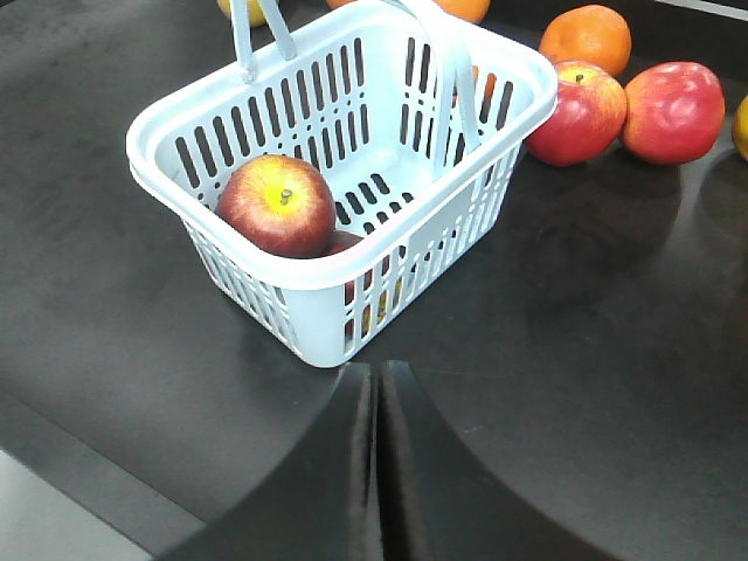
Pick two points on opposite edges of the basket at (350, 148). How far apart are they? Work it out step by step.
Actual size ≈ 21.9 cm
Opposite edges: (236, 52), (469, 247)
Apparent size = √((469 − 236)² + (247 − 52)²) = 304 px
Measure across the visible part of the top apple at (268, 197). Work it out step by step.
Actual size ≈ 7.2 cm
Opposite edges: (230, 178), (334, 231)
Apparent size = √((334 − 230)² + (231 − 178)²) = 117 px
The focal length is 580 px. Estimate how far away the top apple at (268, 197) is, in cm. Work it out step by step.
Depth = focal length × actual size ÷ apparent size = 580 × 7.2 ÷ 117 = 35.7 cm
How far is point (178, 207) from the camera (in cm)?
32.8
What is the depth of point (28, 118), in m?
0.637
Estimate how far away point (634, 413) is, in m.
0.401
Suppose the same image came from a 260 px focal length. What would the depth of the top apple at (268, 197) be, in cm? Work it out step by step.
Depth = focal length × actual size ÷ apparent size = 260 × 7.2 ÷ 117 = 16.0 cm
